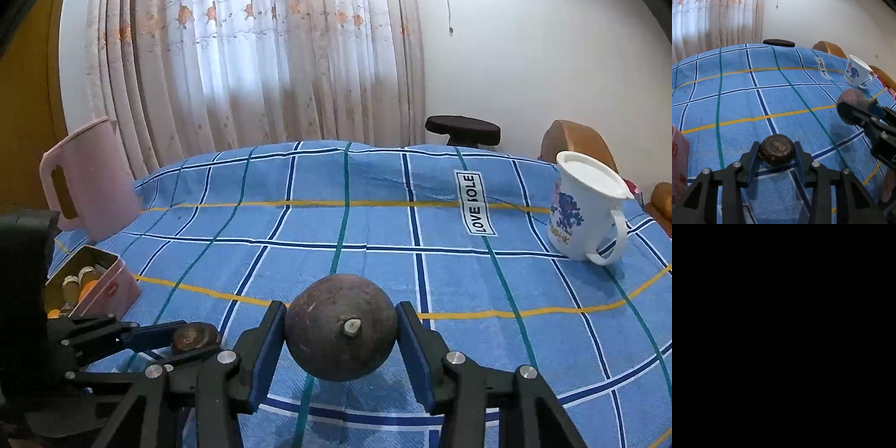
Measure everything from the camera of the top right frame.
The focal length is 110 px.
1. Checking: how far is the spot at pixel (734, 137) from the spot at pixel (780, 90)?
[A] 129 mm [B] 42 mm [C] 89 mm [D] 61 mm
A
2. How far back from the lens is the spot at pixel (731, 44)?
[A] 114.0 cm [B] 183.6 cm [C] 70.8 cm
A
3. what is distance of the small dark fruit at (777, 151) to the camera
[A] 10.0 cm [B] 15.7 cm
A
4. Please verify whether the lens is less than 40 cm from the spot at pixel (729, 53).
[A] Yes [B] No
A
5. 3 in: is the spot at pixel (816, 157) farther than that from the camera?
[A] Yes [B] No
A
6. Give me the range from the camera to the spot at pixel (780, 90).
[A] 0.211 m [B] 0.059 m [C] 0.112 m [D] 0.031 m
A
